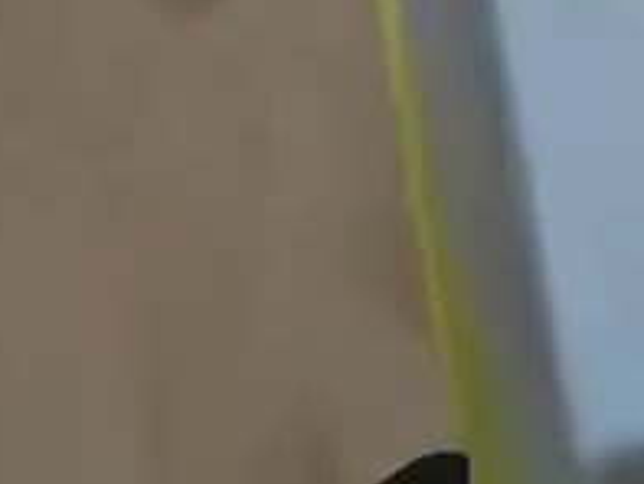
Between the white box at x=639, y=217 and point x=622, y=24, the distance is 3.1 cm.
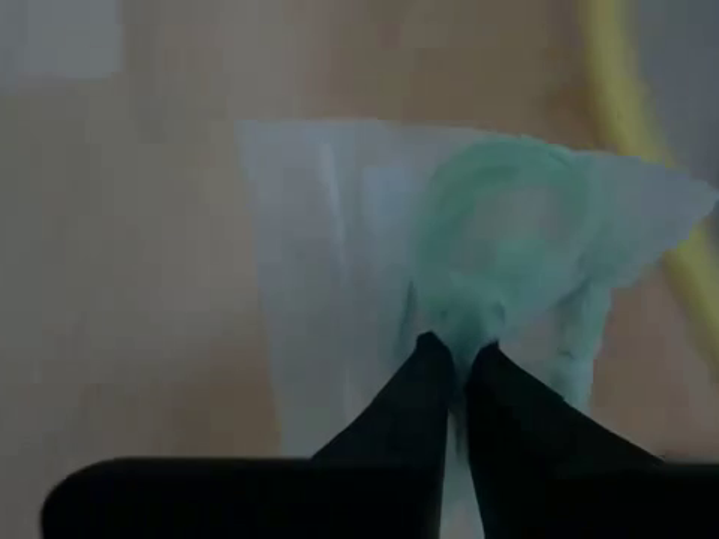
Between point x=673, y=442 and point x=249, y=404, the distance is 13.7 cm.
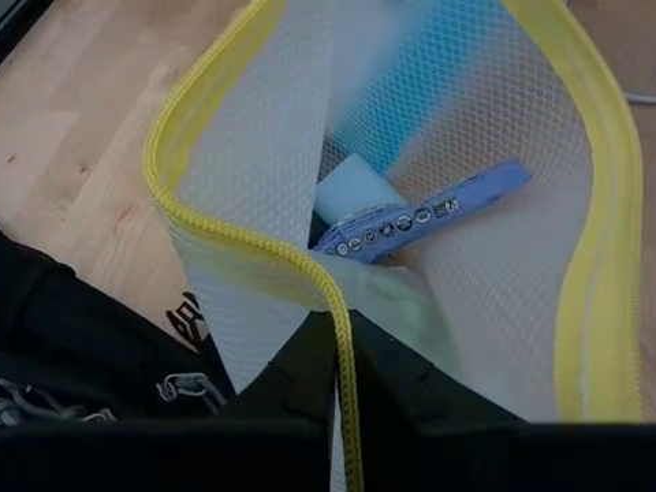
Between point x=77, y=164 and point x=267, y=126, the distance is 26.6 cm.
